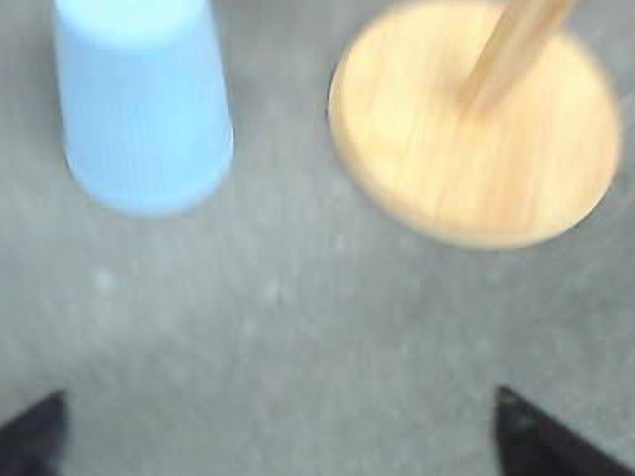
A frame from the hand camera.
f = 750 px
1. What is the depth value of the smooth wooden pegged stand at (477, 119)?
Approx. 39.5 centimeters.
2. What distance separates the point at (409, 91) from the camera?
Approx. 40.0 centimeters.
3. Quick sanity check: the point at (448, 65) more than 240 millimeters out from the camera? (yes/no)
Yes.
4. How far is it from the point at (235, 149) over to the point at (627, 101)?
Approx. 22.3 centimeters.
